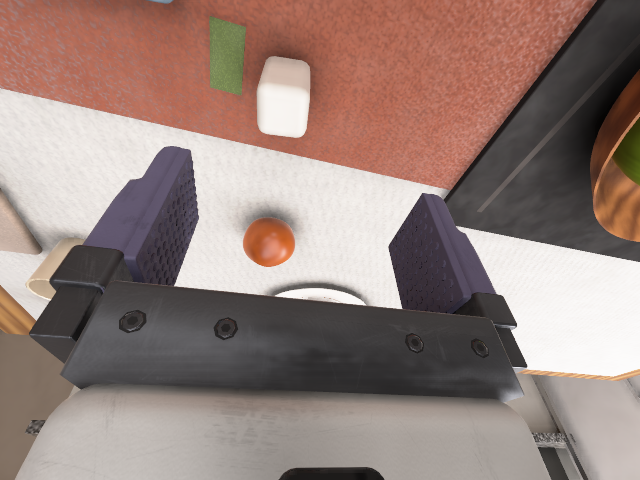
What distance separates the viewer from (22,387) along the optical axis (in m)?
2.260

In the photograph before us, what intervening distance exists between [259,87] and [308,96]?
4.5 cm

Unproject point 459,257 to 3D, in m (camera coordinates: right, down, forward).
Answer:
(0.049, 0.006, 0.101)

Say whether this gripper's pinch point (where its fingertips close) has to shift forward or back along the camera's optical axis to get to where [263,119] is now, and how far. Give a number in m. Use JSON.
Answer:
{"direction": "forward", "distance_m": 0.148}

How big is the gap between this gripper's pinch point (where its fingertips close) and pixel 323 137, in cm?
28.7

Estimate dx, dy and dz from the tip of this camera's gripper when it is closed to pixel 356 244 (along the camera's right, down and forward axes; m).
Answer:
(0.078, 0.024, 0.436)

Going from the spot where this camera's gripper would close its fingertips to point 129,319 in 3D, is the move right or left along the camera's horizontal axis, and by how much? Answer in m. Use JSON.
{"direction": "left", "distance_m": 0.031}

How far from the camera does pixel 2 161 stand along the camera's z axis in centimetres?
41.3

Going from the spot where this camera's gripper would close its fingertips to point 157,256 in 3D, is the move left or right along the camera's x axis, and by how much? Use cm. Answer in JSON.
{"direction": "left", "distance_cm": 4.4}

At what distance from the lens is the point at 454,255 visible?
103 millimetres

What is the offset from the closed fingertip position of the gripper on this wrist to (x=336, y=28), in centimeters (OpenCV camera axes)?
(2.3, -20.4, 16.8)

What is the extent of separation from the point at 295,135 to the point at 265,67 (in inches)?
2.92

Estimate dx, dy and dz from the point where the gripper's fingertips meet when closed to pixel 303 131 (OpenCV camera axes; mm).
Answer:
(-11, -94, 160)

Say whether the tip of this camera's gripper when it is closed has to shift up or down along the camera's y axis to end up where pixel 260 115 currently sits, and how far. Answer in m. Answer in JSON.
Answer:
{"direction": "up", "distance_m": 0.104}

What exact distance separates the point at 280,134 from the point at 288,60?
0.085m

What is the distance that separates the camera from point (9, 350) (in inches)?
94.00

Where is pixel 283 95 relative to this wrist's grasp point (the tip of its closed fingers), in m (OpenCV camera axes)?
(-0.027, -0.116, 0.132)

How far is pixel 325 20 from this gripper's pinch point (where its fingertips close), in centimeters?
26.5

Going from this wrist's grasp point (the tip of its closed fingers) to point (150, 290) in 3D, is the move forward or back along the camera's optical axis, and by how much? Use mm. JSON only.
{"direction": "back", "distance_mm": 69}

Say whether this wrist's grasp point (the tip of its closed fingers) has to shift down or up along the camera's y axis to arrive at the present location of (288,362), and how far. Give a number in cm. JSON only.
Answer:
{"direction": "down", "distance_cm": 4.0}
